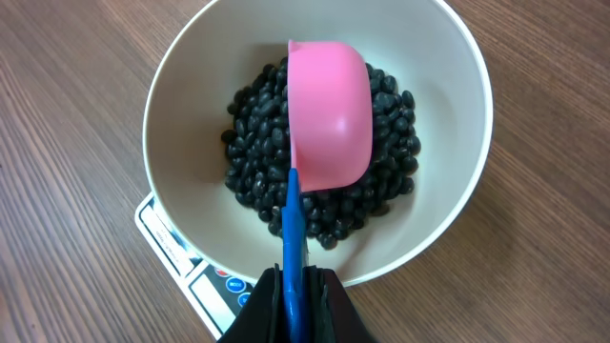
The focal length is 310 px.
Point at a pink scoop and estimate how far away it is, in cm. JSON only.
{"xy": [329, 89], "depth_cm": 12.8}
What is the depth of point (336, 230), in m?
0.181
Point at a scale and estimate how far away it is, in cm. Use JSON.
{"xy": [216, 293], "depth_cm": 22.0}
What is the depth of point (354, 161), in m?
0.133
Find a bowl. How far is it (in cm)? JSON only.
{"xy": [410, 36], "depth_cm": 16.6}
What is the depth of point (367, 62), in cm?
19.8
